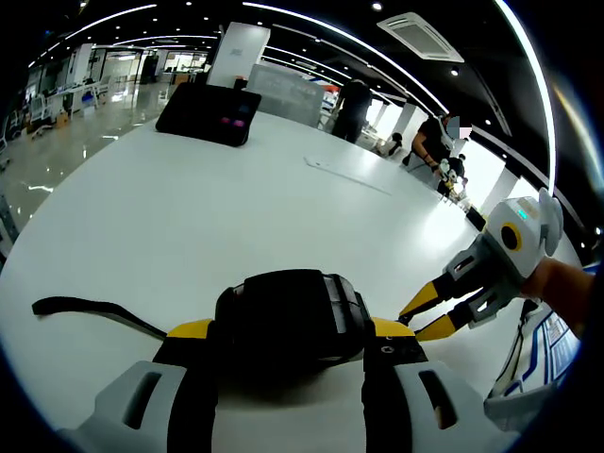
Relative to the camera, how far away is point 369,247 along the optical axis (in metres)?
0.300

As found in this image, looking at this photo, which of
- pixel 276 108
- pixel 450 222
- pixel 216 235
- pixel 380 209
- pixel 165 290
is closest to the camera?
pixel 165 290

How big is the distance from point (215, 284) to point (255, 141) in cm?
42.9

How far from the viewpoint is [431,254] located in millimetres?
380

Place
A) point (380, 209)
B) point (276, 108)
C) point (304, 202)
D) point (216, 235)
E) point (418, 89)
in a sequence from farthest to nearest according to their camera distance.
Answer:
1. point (418, 89)
2. point (276, 108)
3. point (380, 209)
4. point (304, 202)
5. point (216, 235)

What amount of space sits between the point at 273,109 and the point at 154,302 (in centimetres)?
117.2

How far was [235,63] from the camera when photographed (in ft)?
11.801

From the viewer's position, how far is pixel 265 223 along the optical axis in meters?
0.252

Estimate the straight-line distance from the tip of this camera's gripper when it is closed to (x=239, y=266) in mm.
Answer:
96

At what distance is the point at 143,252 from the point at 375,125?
6.714m

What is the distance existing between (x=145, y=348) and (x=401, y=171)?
1.382 m

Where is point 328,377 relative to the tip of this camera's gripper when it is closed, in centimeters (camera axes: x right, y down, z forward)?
(2.3, 6.1, 1.5)

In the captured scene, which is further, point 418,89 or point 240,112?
point 418,89

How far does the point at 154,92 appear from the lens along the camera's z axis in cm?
313.1

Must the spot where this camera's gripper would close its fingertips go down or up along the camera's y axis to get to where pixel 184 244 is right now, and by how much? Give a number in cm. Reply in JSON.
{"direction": "up", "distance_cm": 4.4}

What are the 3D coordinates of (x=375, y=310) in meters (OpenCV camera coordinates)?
(0.091, 0.094, 0.208)

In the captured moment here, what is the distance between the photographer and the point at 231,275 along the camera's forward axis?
17.6 centimetres

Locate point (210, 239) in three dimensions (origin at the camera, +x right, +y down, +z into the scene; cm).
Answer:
(-9.0, 0.9, 19.8)

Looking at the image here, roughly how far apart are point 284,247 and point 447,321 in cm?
19.9

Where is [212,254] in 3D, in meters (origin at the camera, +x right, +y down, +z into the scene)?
(-0.083, 0.023, 0.185)

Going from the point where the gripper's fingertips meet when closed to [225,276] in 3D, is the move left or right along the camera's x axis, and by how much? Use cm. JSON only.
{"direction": "left", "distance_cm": 6.9}

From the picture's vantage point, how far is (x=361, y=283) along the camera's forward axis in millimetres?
236

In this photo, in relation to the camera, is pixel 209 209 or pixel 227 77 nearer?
pixel 209 209

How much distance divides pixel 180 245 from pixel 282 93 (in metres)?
1.152

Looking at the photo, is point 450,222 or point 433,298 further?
point 450,222

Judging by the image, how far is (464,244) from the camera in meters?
0.594

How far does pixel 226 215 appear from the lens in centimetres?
23.5
